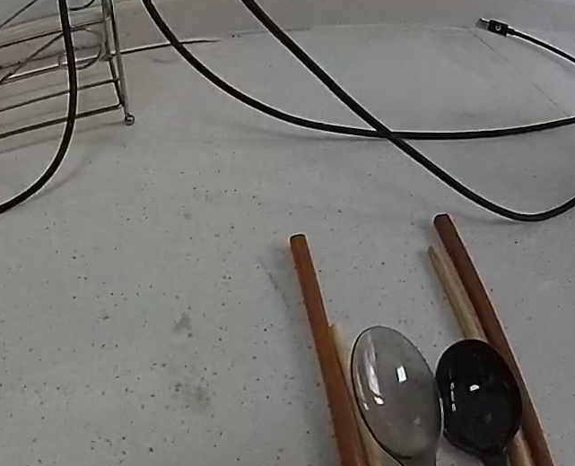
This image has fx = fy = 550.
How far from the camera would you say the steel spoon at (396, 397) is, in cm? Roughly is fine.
Approx. 18 centimeters.
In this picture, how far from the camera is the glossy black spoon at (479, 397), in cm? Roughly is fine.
Approx. 18 centimeters.
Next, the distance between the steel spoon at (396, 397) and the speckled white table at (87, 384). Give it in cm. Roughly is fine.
Approx. 11 centimeters.
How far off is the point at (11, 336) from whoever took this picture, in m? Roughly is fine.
Approx. 0.20 meters.
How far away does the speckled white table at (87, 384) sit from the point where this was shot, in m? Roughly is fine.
Approx. 0.19 meters.
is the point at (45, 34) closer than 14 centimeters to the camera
No.
